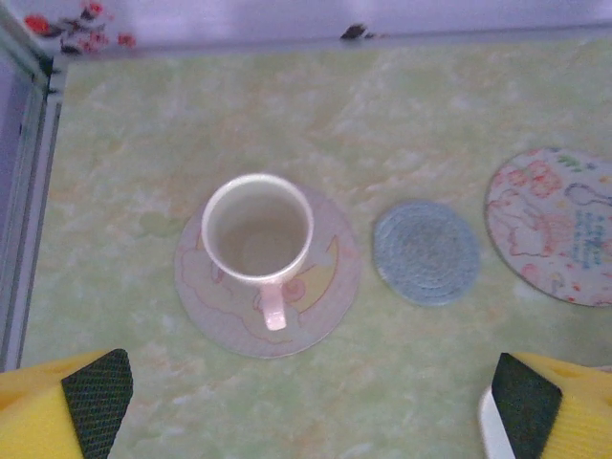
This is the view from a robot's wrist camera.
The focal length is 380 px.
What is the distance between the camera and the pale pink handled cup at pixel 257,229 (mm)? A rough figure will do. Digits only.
378
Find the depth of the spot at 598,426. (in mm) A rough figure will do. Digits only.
65
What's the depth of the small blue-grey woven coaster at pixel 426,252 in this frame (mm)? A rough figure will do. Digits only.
373
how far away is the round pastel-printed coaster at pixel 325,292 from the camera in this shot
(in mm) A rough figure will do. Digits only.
362
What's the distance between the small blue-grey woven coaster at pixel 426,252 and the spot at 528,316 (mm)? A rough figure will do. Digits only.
113
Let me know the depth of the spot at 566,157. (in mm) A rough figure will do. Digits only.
412
